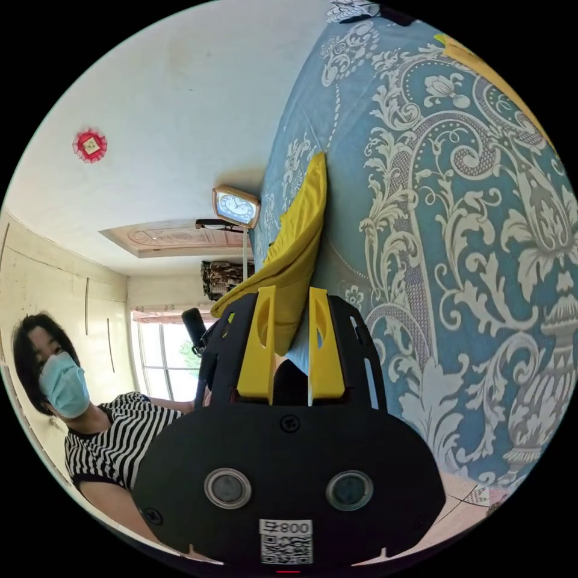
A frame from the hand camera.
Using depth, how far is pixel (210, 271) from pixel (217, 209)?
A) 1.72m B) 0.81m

A)

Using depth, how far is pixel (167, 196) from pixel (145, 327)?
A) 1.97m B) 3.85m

B)

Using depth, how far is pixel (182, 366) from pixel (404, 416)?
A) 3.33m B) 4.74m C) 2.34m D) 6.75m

B)

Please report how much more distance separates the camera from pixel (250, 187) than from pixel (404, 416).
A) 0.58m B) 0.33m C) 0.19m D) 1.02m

D)

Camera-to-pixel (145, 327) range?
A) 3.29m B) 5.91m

A)

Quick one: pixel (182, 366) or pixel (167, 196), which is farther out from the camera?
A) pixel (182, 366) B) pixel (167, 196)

A)

